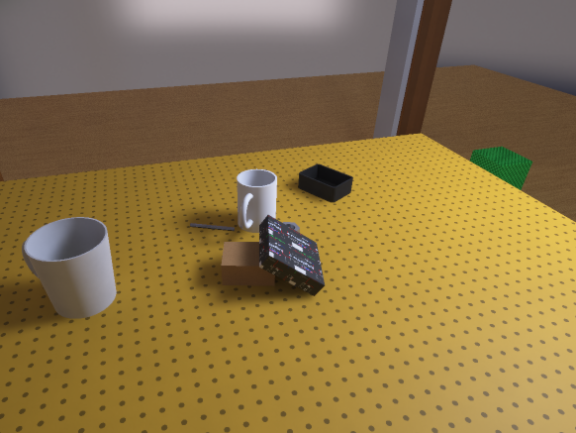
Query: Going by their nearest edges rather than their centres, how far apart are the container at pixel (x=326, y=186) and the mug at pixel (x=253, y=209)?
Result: 4.6 inches.
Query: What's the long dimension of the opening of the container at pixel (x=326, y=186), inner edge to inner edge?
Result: 3.3 inches.
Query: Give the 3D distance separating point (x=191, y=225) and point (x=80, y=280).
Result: 9.7 inches.
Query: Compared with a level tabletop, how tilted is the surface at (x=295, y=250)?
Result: 34 degrees.
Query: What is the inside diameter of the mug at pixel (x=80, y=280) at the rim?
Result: 3.6 inches.
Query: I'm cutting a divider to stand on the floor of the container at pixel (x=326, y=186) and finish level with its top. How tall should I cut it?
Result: 1.2 inches.
